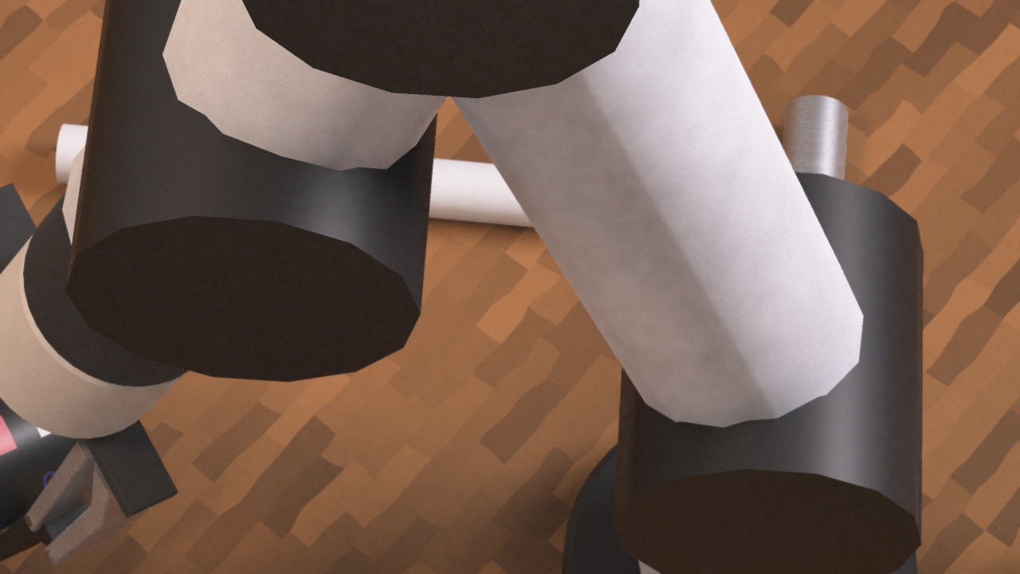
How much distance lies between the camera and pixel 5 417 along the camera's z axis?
1304 mm

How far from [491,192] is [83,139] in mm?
174

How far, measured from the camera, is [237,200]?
0.993 metres

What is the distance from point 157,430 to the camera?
4.660 feet

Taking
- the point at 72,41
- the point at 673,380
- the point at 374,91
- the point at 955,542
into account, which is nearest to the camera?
the point at 374,91

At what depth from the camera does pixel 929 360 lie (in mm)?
1440

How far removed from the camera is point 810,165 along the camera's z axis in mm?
1452

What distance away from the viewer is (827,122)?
1.463 meters

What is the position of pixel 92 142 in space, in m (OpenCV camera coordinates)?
(-0.125, -0.043, 1.034)

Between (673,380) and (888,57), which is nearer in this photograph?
(673,380)

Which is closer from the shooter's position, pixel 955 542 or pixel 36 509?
pixel 36 509

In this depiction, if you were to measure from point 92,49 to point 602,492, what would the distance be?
1.040 feet

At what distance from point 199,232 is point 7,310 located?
19.2cm

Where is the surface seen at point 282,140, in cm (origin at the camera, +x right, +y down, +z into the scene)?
(-6.6, -4.2, 99.5)

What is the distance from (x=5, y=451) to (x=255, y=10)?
423 millimetres

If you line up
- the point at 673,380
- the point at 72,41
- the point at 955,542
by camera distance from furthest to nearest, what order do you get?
the point at 72,41, the point at 955,542, the point at 673,380

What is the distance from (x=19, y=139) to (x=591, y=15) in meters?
0.620

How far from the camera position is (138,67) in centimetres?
102.8

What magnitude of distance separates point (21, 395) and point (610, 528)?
28.0 centimetres

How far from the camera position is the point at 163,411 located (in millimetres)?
1424

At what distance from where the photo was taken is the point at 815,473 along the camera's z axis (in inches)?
45.34

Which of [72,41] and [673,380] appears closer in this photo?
[673,380]

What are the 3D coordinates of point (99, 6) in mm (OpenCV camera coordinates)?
(-180, -123, 1516)
